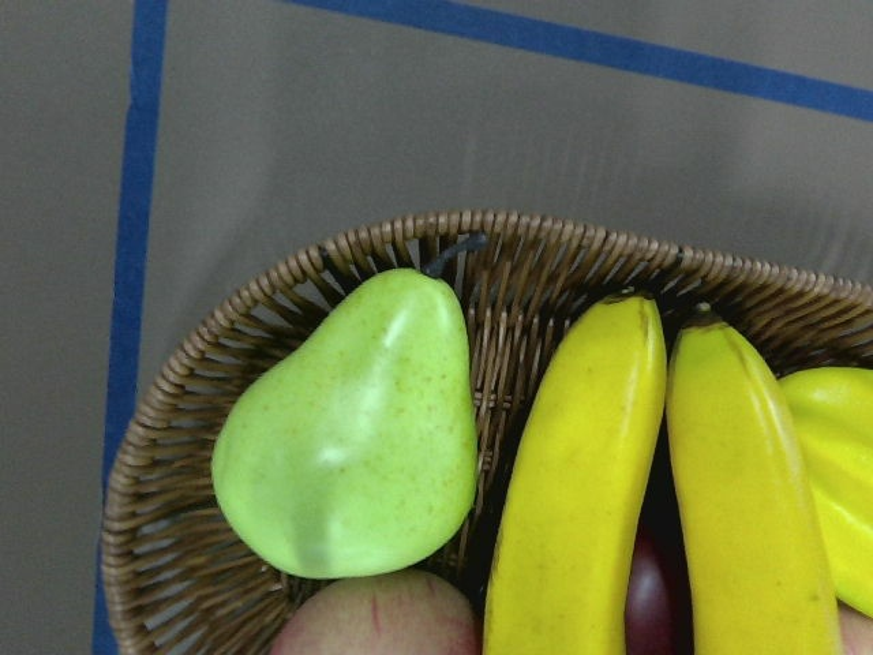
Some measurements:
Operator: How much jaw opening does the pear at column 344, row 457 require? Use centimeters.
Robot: around 7.8 centimeters
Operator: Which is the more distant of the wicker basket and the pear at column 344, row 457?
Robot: the wicker basket
